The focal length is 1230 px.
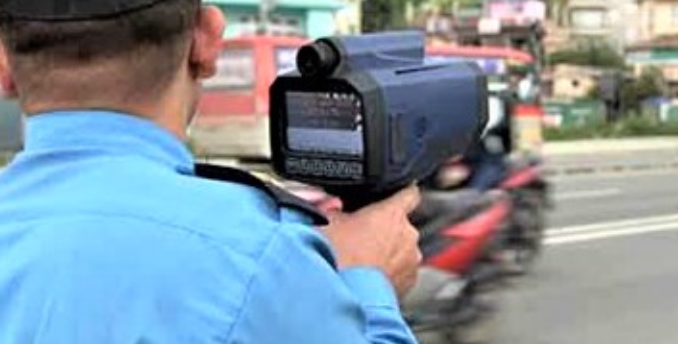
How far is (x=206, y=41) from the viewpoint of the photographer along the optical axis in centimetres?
132

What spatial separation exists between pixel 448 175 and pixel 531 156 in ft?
9.51

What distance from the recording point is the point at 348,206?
4.51 feet

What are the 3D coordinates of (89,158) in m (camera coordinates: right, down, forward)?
(-0.25, -0.01, 1.24)

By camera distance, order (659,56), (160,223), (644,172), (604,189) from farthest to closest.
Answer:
1. (659,56)
2. (644,172)
3. (604,189)
4. (160,223)

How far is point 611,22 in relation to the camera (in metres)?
77.5

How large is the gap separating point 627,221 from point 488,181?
15.8ft

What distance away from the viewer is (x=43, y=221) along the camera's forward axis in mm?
1210

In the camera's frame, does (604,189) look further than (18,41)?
Yes

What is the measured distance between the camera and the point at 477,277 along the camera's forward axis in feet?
20.9

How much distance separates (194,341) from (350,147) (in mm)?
308

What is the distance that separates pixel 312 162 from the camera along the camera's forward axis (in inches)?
54.1

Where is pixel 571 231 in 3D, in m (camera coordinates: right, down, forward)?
(2.15, 0.55, 11.24)

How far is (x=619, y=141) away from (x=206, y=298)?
34529 mm

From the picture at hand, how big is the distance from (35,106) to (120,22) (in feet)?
0.46

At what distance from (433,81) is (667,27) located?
68658mm

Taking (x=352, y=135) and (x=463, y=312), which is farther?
(x=463, y=312)

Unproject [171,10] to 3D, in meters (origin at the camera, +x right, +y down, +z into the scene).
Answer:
(-0.17, -0.16, 1.25)

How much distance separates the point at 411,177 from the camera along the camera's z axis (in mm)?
1395

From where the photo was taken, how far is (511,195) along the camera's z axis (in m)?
7.64

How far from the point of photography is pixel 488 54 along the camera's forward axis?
13149 mm

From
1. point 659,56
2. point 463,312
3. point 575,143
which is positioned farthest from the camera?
point 659,56

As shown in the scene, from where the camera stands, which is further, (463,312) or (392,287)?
(463,312)
